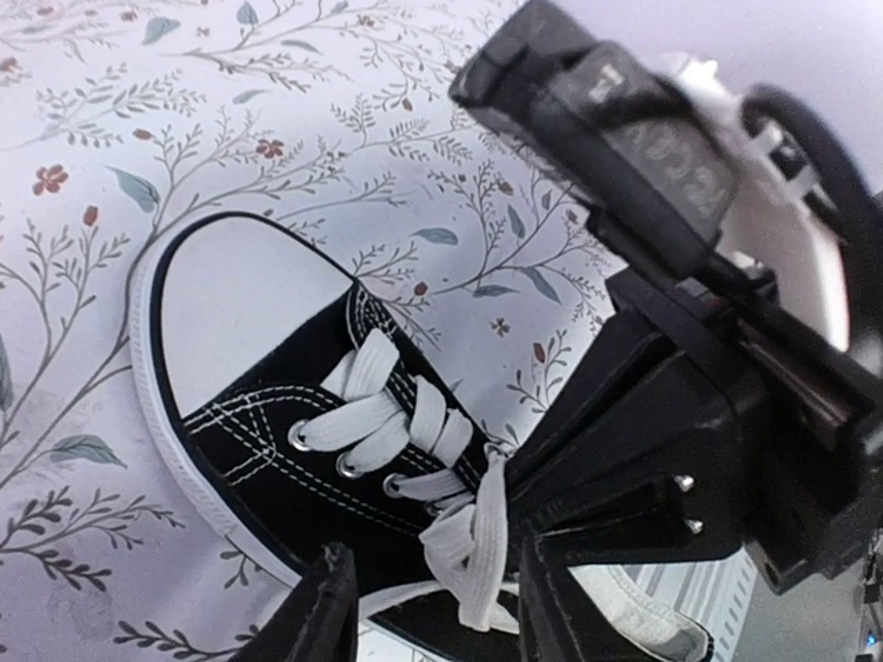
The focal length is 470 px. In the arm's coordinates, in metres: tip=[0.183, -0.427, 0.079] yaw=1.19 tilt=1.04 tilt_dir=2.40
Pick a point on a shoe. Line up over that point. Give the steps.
Shoe: at (308, 428)
Where the gripper would land: (364, 559)
Gap right in the picture ≈ -0.023 m
Gap up in the picture ≈ 0.035 m
Picture right, in the arm's axes = (cos(yaw), sin(yaw)) = (cos(1.19), sin(1.19)) = (0.372, 0.928)
Picture up, in the arm's axes = (-sin(yaw), cos(yaw)) = (-0.928, 0.372)
Move = gap right × picture right + gap up × picture up = -0.023 × (0.372, 0.928) + 0.035 × (-0.928, 0.372) = (-0.041, -0.008) m
Target = tip + move = (0.183, -0.427) + (-0.041, -0.008) = (0.142, -0.435) m
Length of the move = √((-0.041)² + (-0.008)²) = 0.042 m
Lined up to begin with (within 0.02 m)? 0.042 ≥ 0.02, so no
